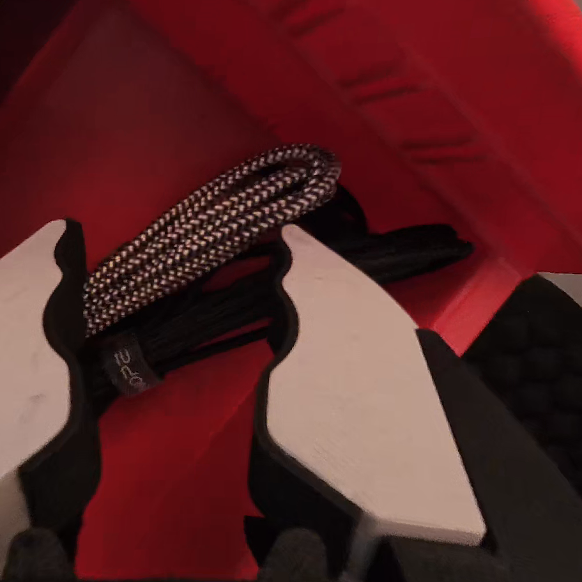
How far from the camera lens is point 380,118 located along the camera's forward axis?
13.5 cm

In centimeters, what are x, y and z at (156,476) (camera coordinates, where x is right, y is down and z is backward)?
(-5.2, 6.9, -19.0)

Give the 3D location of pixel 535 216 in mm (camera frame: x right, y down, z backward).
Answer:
(56, -19, -138)

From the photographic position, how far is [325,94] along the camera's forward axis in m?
0.137

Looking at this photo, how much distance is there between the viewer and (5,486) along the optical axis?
0.061 metres

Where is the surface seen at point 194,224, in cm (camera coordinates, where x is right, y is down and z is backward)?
(-2.8, -1.9, -14.2)

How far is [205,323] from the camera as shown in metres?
0.151

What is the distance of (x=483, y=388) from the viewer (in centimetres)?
8.9

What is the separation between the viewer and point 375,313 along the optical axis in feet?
0.332

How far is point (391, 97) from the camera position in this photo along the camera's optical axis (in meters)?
0.125

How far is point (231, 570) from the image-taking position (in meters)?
0.160

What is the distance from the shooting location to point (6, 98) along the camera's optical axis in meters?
0.137
